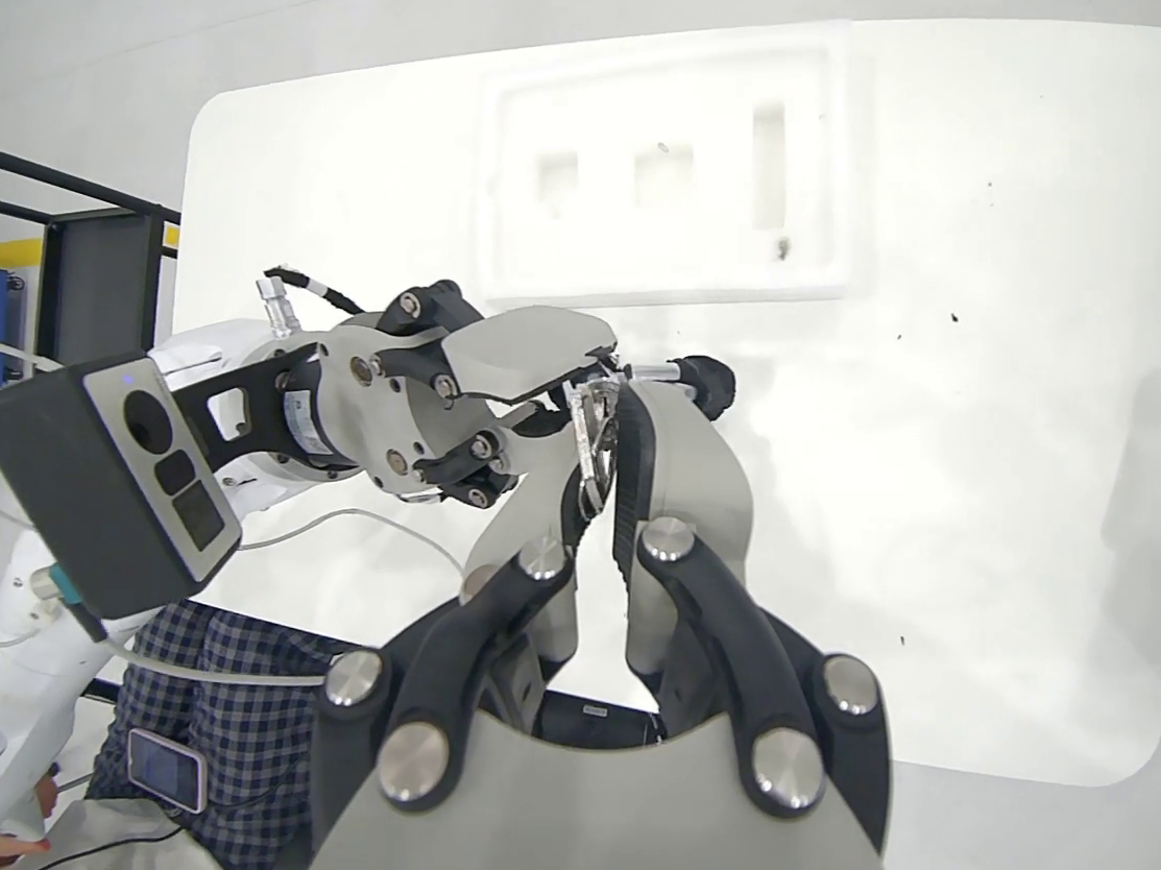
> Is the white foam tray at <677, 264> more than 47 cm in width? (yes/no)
no
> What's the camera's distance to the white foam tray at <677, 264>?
~0.400 m
